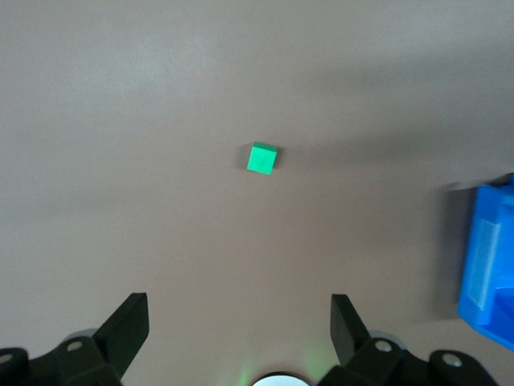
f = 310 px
### Where's the green cube relative to you, gripper frame, all three ways? Give it in mm.
right: 15, up: 97, forward: 295

